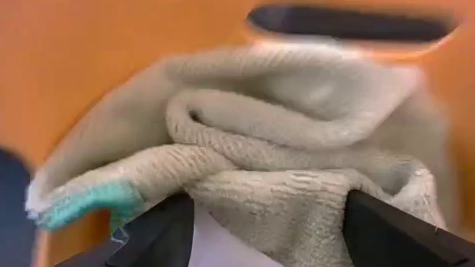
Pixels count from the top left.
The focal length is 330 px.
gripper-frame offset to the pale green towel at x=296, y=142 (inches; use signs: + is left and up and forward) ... (-0.2, 0.9, 0.1)
